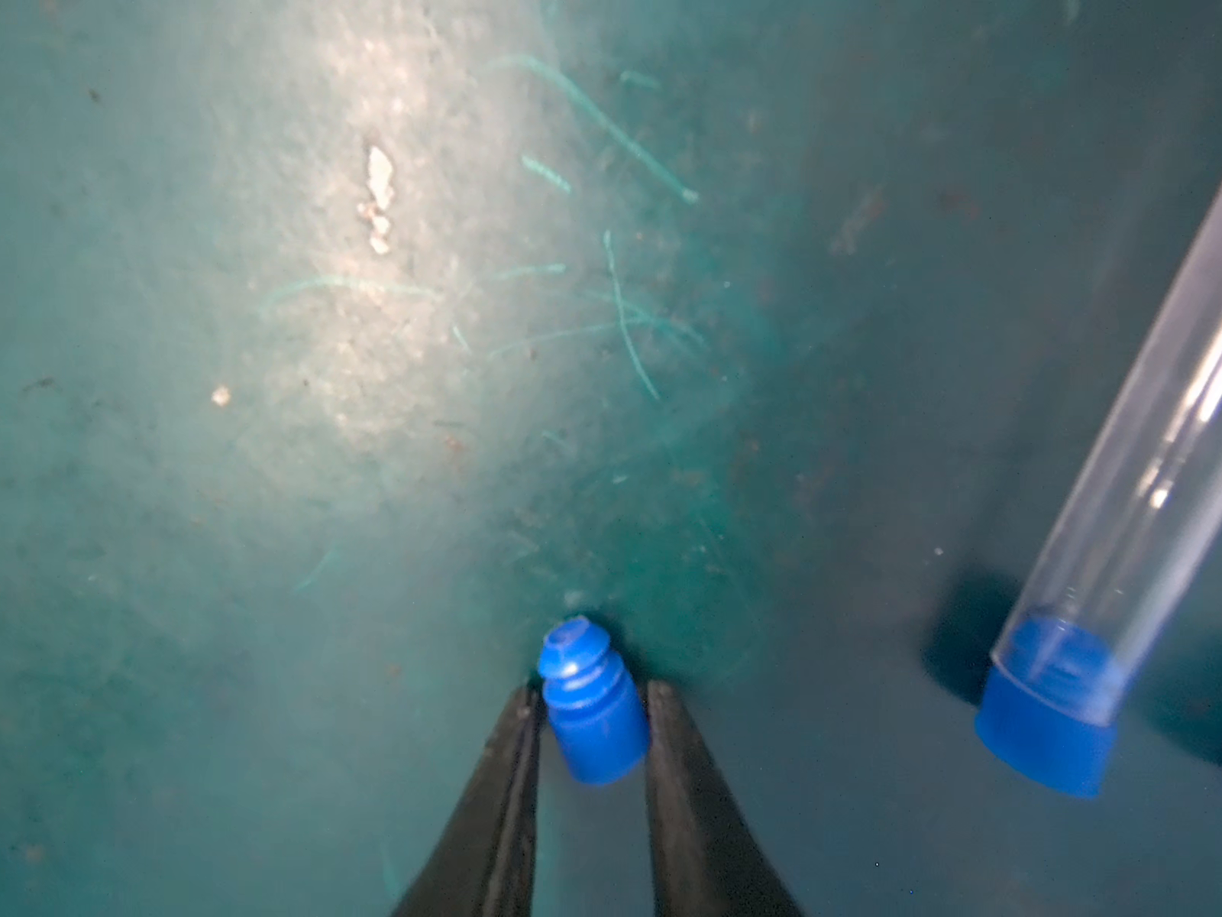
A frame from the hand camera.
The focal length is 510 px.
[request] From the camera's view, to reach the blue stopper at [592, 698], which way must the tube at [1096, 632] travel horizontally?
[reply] Left
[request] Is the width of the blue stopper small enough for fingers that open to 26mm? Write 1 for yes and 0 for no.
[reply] 1
